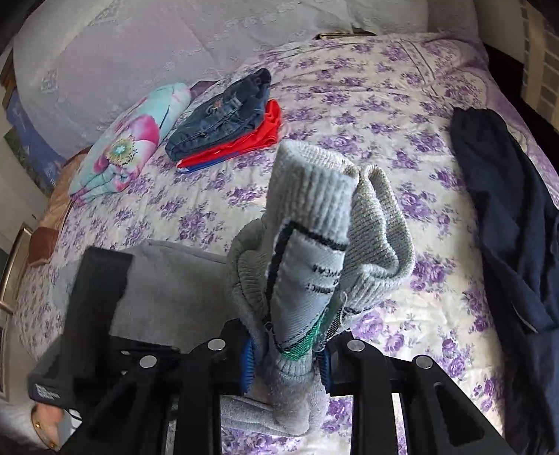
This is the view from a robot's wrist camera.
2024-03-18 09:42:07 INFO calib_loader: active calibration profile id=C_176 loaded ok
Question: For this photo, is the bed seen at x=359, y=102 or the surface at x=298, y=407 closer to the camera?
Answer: The surface at x=298, y=407

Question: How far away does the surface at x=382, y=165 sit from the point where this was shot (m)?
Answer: 0.304m

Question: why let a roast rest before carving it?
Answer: Resting lets the juices settle back into the meat so fewer run out when you cut it.

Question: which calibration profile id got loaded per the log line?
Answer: The loaded calibration profile id is C_176.

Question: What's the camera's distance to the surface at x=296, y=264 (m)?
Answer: 0.066m

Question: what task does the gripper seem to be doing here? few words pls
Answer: folding or sorting laundry

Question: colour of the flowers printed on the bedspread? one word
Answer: Purple

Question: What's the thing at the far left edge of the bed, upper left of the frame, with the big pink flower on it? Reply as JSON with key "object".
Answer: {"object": "pillow or folded fabric with a floral print"}

